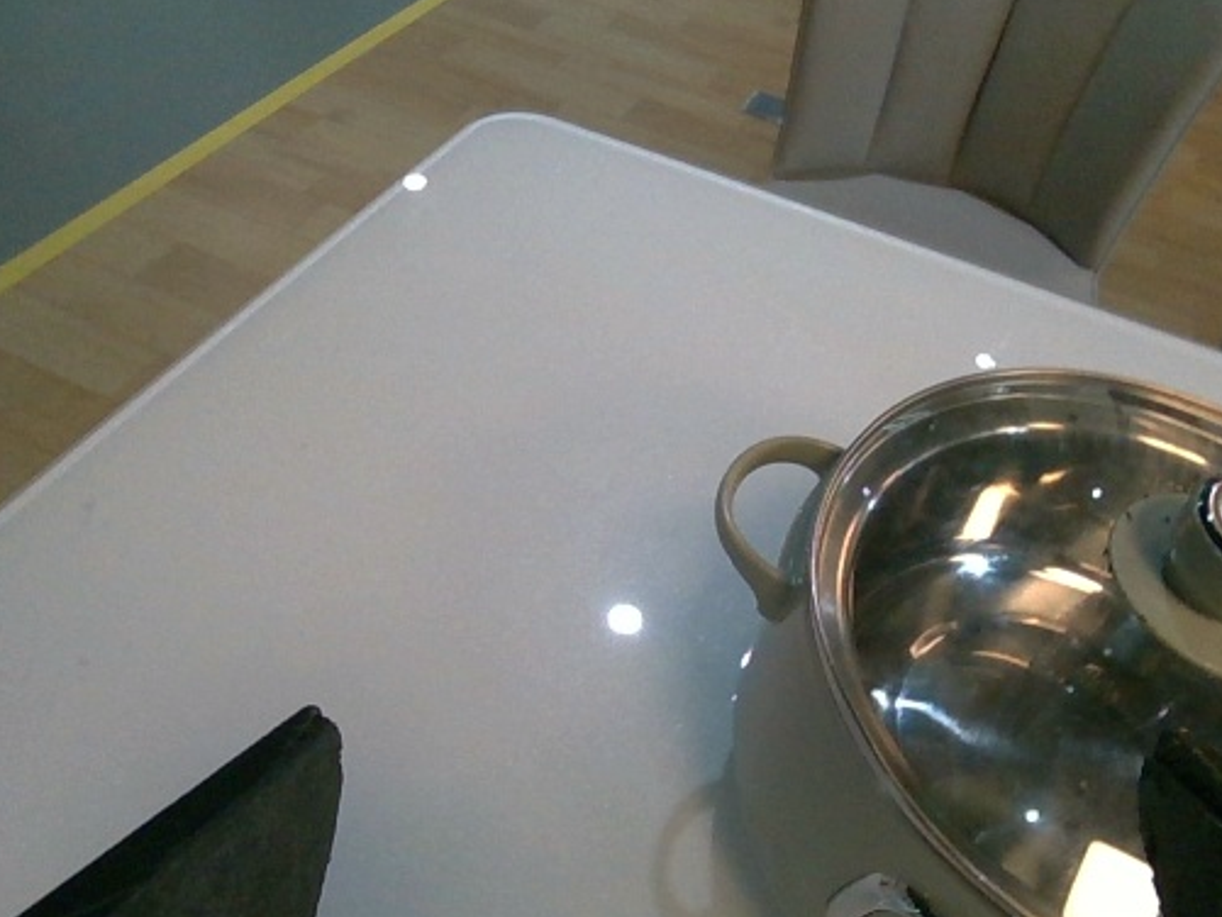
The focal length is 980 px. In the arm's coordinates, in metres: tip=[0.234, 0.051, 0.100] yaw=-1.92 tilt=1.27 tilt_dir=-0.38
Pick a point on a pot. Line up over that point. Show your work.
Pot: at (896, 823)
Where the gripper would land: below the picture
Error right in the picture ≈ 0.079 m
Error up in the picture ≈ 0.070 m
Picture right, in the arm's axes = (cos(yaw), sin(yaw)) = (cos(-1.92), sin(-1.92)) = (-0.342, -0.940)
Picture up, in the arm's axes = (-sin(yaw), cos(yaw)) = (0.940, -0.342)
Move = error right × picture right + error up × picture up = 0.079 × (-0.342, -0.940) + 0.070 × (0.940, -0.342) = (0.039, -0.098) m
Target = tip + move = (0.234, 0.051) + (0.039, -0.098) = (0.273, -0.047) m
Distance to move = √(0.039² + (-0.098)²) = 0.105 m
Lined up before the move (within 0.02 m)? 0.105 ≥ 0.02, so no
